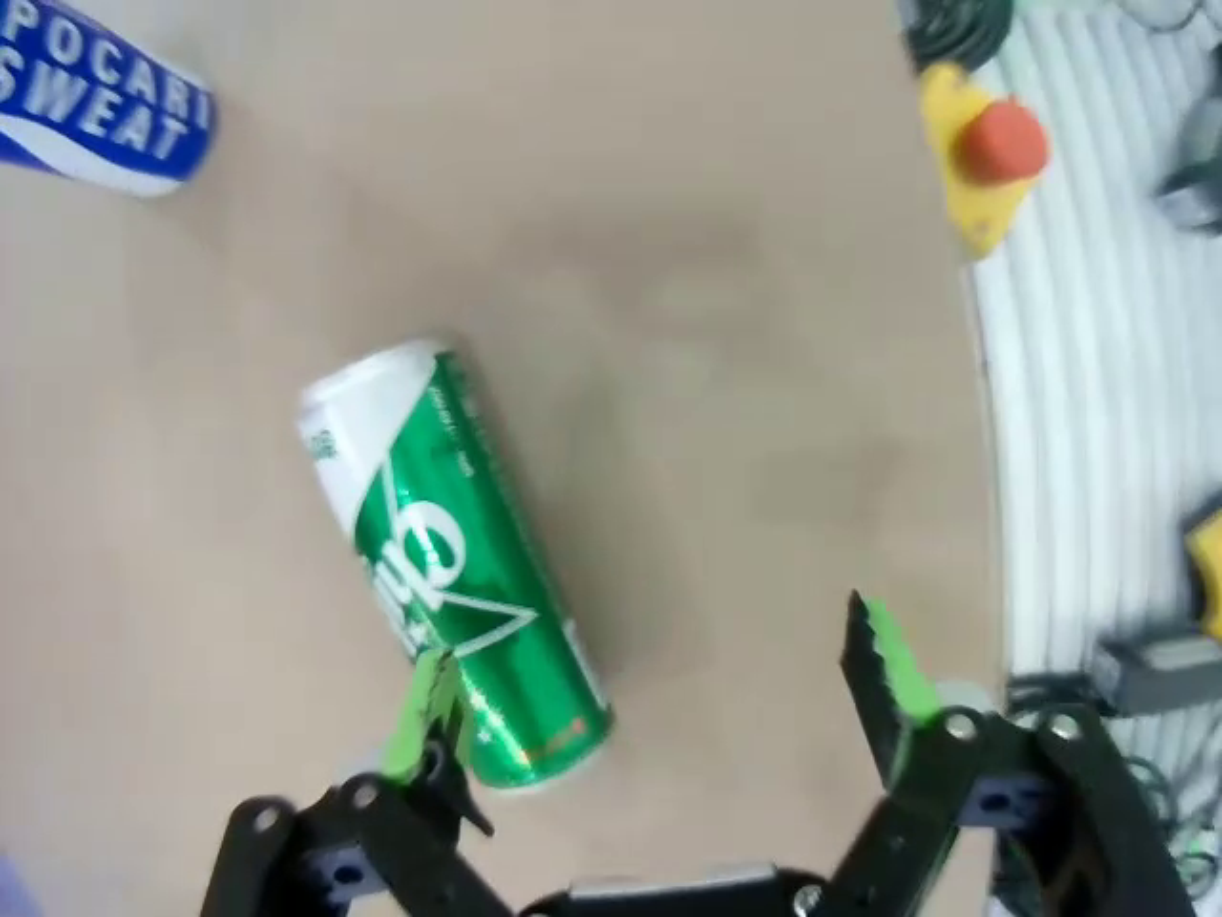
1. How wide should I open the fingers to get around the green can at column 457, row 566? Tell me briefly.
Close to 46 millimetres.
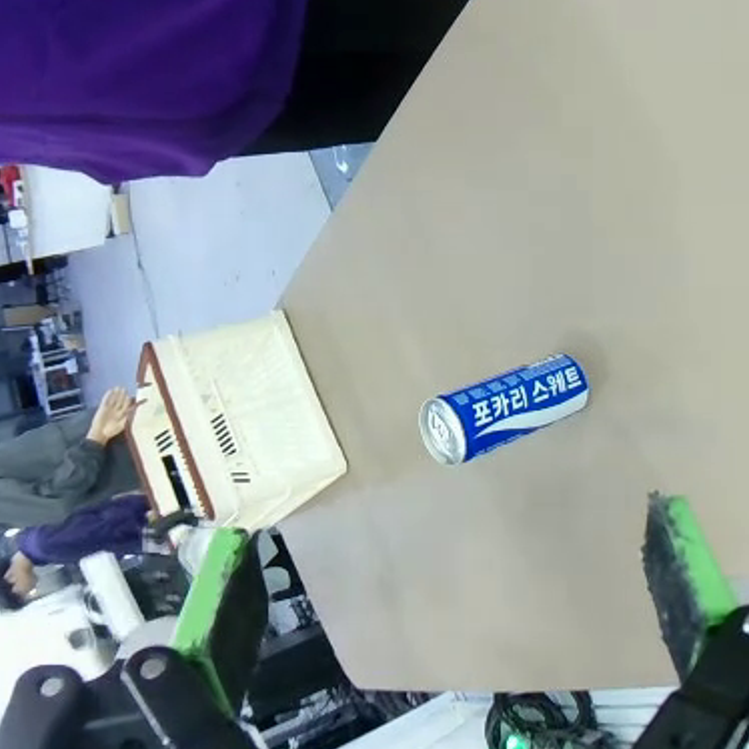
2. How wide should I open the fingers to get around the blue can? Tell me briefly.
Close to 49 millimetres.
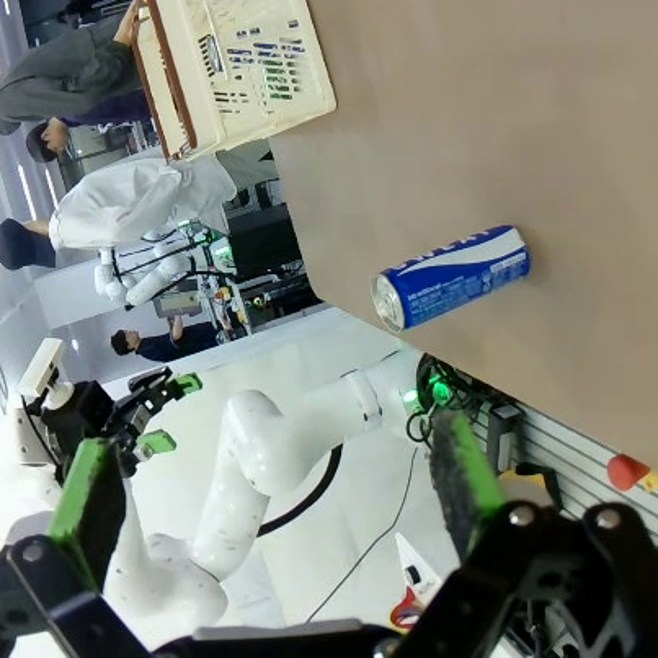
3. How wide should I open the fingers to get around the can? Tell me briefly.
Close to 52 millimetres.
